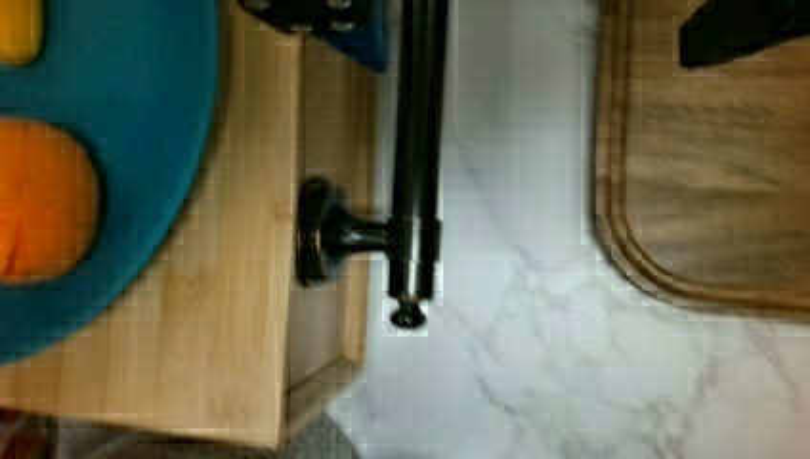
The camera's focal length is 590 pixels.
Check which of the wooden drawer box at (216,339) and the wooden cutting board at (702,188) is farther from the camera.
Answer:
The wooden cutting board, it's more distant.
